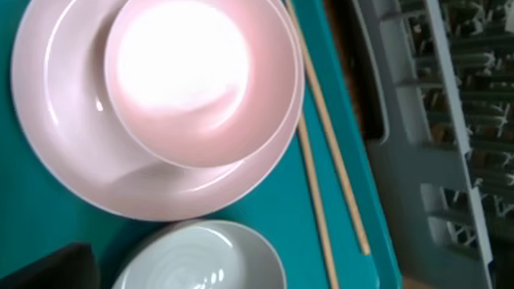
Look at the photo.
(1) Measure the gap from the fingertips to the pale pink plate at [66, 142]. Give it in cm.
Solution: 20.7 cm from the fingertips.
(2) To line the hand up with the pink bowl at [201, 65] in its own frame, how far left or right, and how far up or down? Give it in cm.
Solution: In the end effector's frame, pointing the fingers straight at the pink bowl at [201, 65] calls for a shift of 6.7 cm left and 2.3 cm down.
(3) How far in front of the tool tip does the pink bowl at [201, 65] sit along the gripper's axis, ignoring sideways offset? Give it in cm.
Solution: Estimated 20.6 cm.
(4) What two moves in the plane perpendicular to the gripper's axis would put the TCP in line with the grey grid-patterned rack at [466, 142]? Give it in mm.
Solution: The gripper should go 121 mm right and 76 mm down.
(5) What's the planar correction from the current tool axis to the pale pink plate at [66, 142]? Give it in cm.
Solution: Aligning the claw with the pale pink plate at [66, 142] in the gripper's frame takes 13.8 cm left and 5.1 cm down.
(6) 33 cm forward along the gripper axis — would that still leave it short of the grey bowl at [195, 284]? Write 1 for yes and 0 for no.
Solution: 0
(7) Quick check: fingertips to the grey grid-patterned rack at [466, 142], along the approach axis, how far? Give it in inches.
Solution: Approx. 7.5 in.
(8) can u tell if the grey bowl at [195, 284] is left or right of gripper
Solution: Left for the grey bowl at [195, 284].
